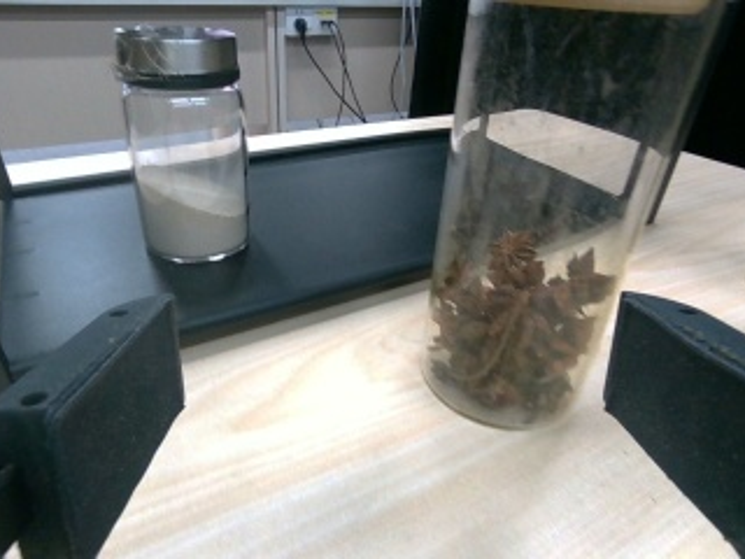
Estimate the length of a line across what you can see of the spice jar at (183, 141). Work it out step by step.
Physical size: about 5.2 cm
Endpoints: (132, 147), (243, 136)
Apparent size = sqrt((243 - 132)^2 + (147 - 136)^2) = 112 px
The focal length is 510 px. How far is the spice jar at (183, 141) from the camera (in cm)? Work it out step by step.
Depth = focal length * physical size / apparent size = 510 * 5.2 / 112 = 23.7 cm
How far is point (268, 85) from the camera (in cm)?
161.6
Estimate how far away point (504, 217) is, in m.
0.15
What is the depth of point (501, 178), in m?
0.15
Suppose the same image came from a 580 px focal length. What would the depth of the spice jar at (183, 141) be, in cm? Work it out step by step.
Depth = focal length * physical size / apparent size = 580 * 5.2 / 112 = 26.9 cm
